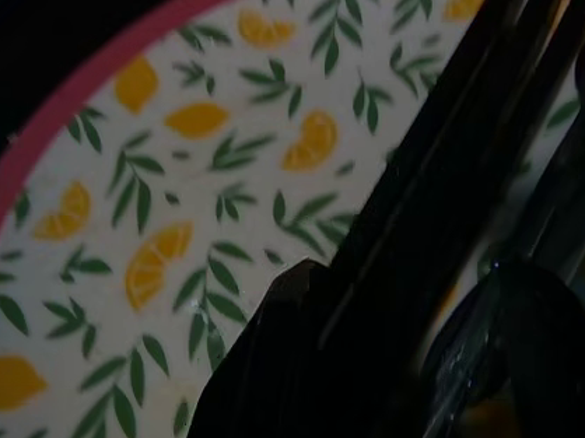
### What depth would a depth sensor at the camera report for pixel 455,88?
0.140 m

### Which object lies further away from the lens, pixel 536,242 or pixel 77,212?
pixel 77,212

### Say the depth of pixel 461,336.
0.108 m

### What's the camera depth reading for pixel 517,360?
0.084 m

